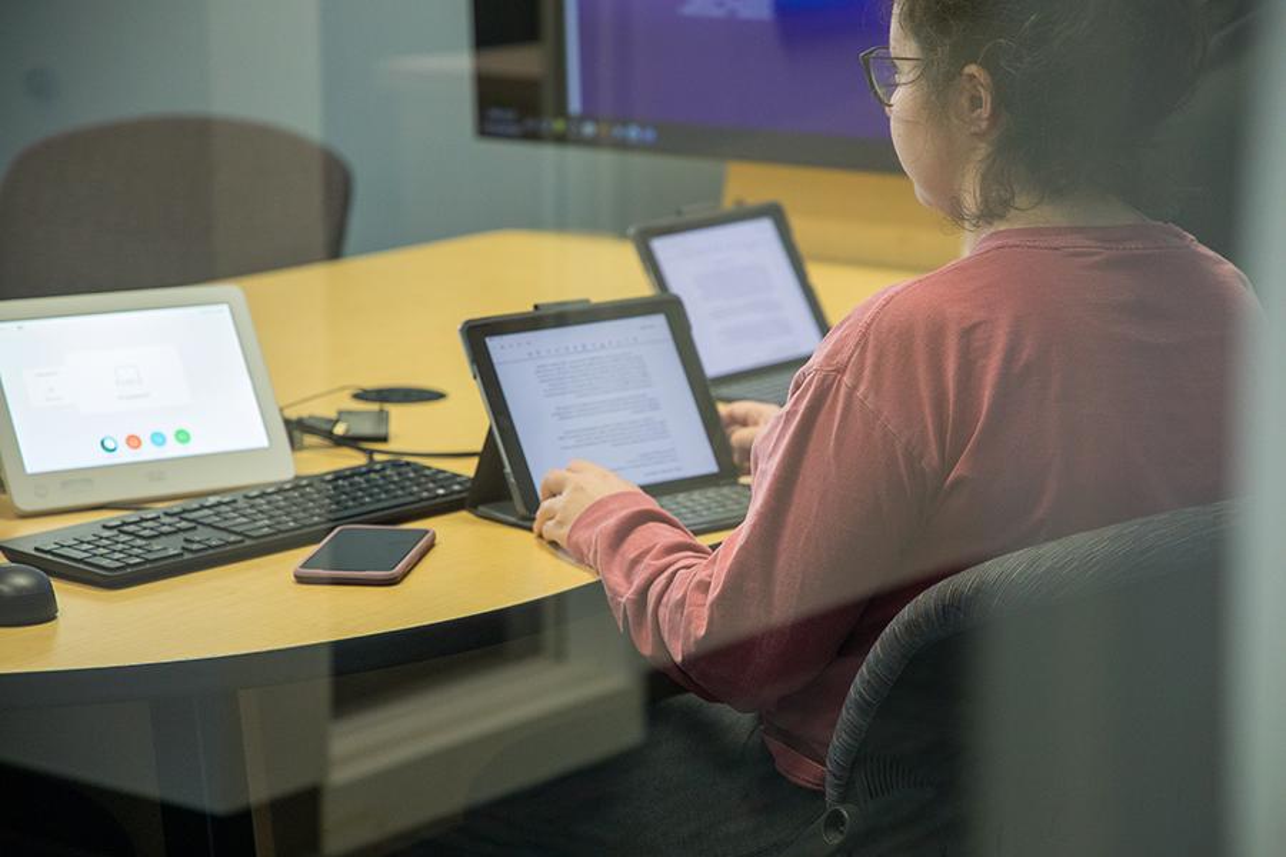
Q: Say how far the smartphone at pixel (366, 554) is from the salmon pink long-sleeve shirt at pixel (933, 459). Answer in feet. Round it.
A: 2
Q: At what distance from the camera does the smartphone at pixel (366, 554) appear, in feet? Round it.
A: 8
